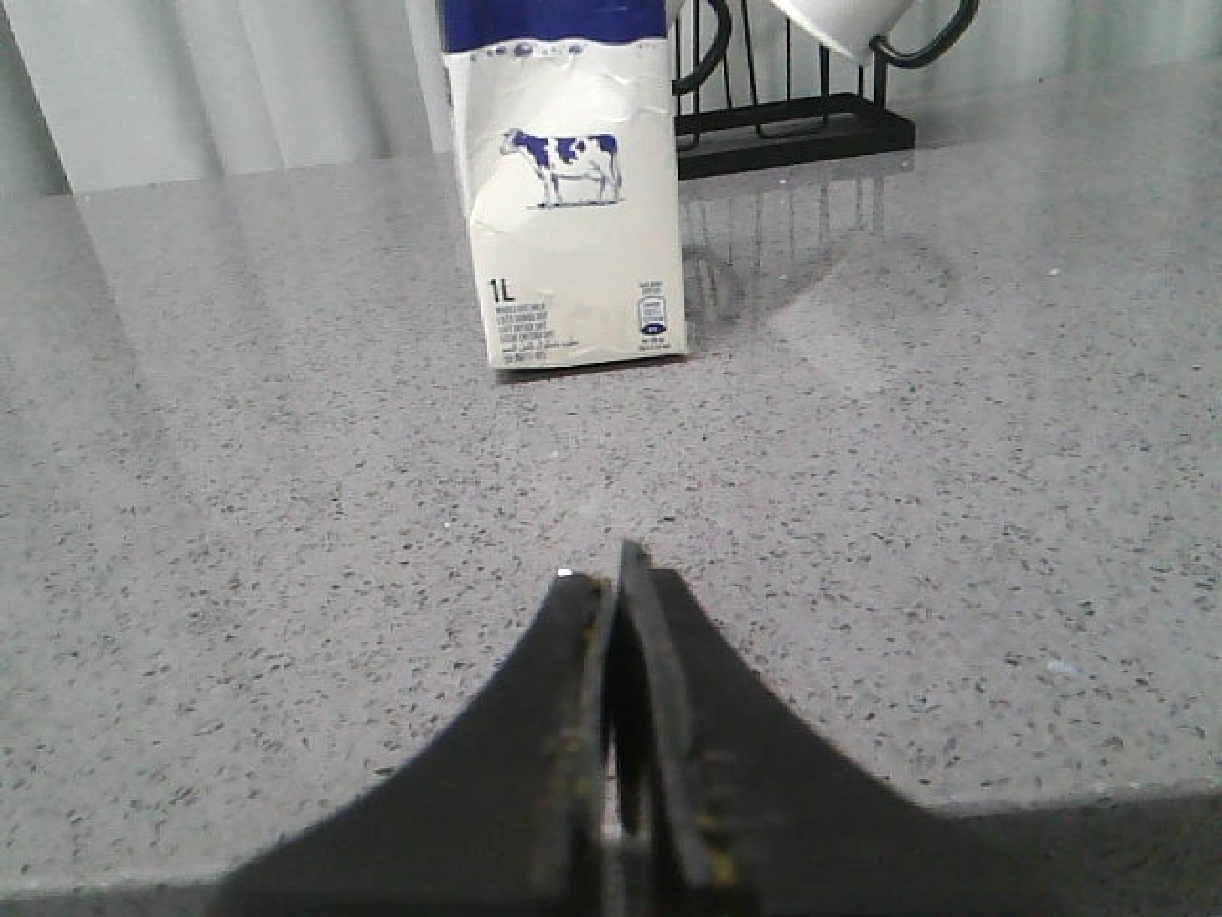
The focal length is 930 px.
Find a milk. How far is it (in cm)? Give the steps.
Location: (558, 81)
Edges: (460, 186), (674, 173)
Span in pixels = √((674 − 460)² + (186 − 173)²) = 214 px
True span ≈ 7.1 cm
Depth = focal length × true span ÷ span in pixels = 930 × 7.1 ÷ 214 = 30.9 cm
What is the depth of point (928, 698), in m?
0.188
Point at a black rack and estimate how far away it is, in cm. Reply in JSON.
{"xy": [770, 138], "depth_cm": 63.7}
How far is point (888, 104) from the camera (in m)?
0.715
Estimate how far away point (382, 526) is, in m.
0.269
